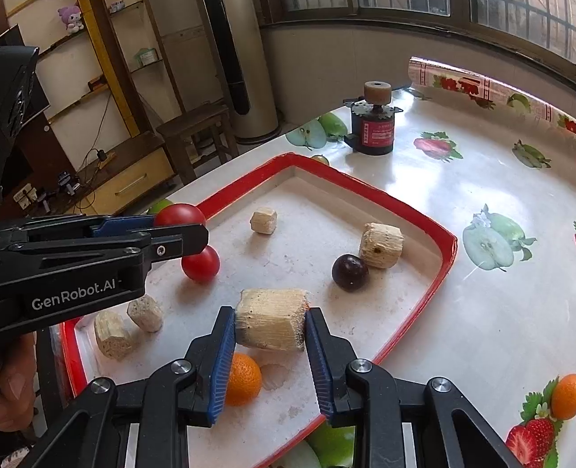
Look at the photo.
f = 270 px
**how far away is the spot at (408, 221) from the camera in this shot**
Depth: 22.3 centimetres.

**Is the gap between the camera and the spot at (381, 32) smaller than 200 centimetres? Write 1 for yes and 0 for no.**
1

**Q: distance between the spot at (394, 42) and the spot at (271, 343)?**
Roughly 151.2 centimetres in a straight line.

